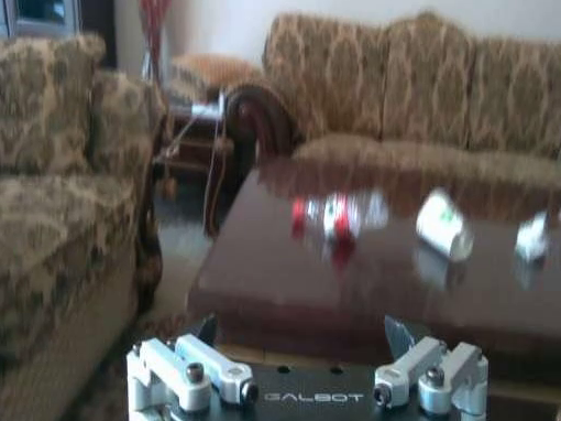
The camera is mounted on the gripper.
foreground pick, the surface at 540,136 vs the surface at 127,41 = the surface at 540,136
distance the surface at 218,177 to the surface at 540,136 = 2.0 meters
spatial distance the surface at 459,6 to the surface at 127,41 = 2.4 meters
the surface at 301,12 camera depth = 2.5 meters
